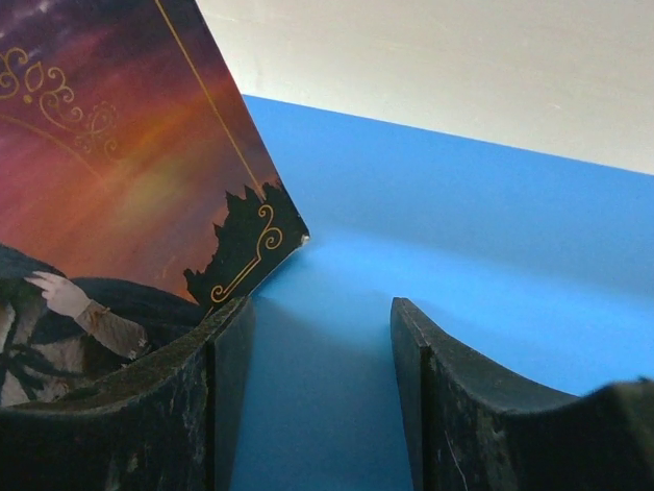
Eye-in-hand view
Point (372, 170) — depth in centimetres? 18 centimeters
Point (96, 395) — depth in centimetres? 7 centimeters
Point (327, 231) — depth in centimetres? 17 centimeters
